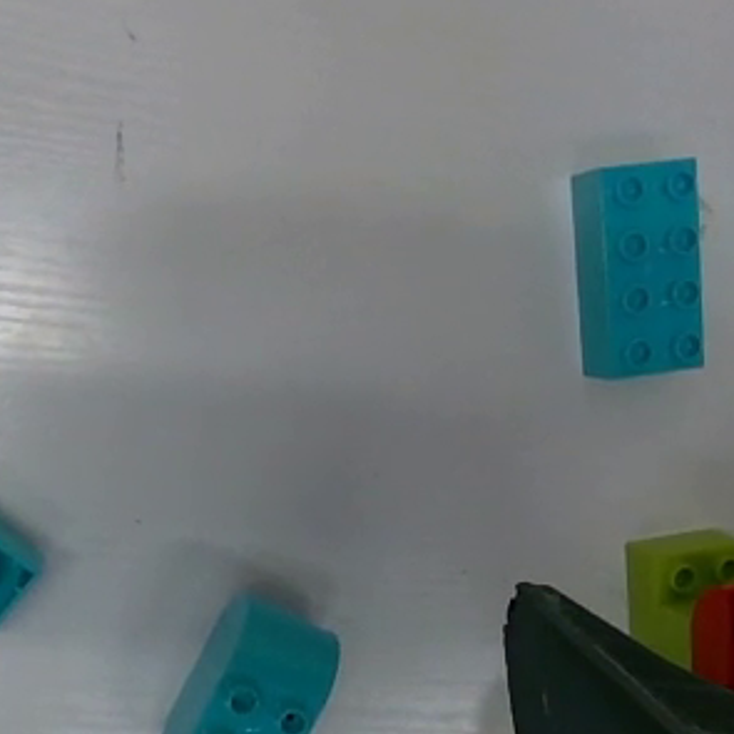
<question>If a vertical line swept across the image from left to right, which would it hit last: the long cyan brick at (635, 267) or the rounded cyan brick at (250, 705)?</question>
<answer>The long cyan brick.</answer>
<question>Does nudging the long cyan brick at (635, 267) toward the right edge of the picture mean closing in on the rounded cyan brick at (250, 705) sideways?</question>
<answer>No.</answer>
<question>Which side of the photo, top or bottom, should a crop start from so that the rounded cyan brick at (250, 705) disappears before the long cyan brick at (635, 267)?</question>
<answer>Bottom.</answer>
